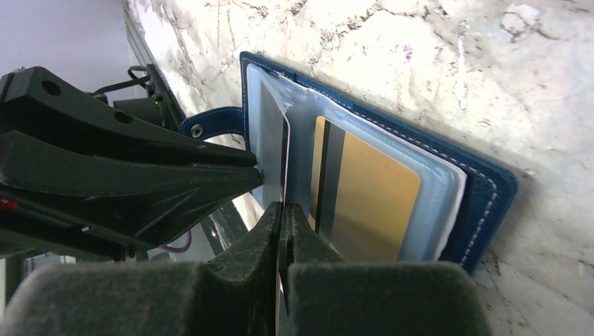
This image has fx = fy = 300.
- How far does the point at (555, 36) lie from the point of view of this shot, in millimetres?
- 67 millimetres or so.
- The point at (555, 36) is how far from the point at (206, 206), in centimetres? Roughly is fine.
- It's about 17 centimetres.
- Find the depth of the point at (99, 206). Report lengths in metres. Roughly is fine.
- Close to 0.14 metres.
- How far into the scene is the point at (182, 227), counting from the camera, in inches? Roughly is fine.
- It's about 7 inches away.
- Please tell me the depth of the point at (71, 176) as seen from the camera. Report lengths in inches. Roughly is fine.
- Estimated at 5 inches.
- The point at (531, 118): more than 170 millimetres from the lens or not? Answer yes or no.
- No.
